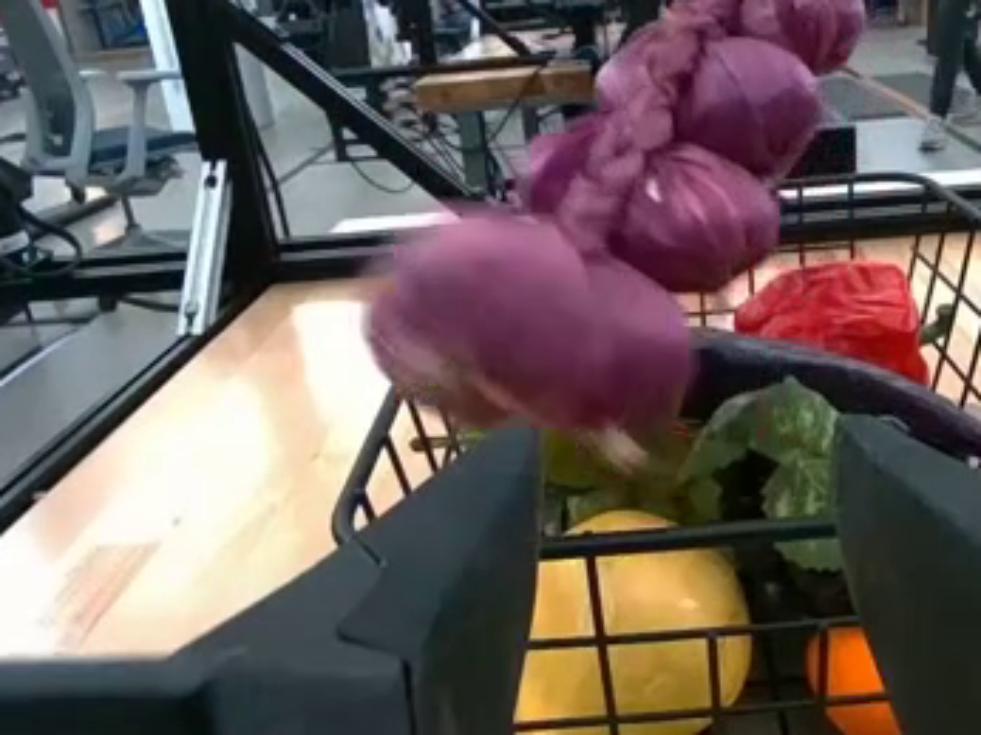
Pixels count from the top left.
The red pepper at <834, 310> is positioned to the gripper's right.
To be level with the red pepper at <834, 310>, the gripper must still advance 0.25 m.
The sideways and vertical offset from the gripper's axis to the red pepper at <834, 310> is 0.08 m right and 0.08 m down.
